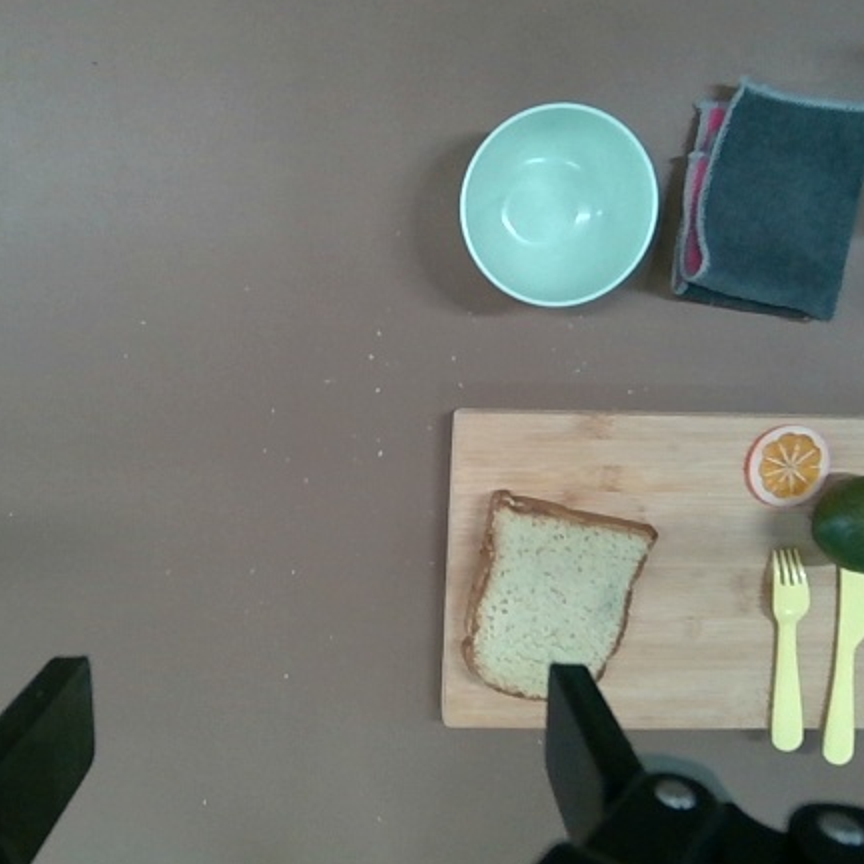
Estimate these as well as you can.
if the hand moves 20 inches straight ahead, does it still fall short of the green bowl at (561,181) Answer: no
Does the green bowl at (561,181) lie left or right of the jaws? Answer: right
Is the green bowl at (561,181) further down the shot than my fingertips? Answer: no
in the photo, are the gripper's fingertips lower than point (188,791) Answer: no
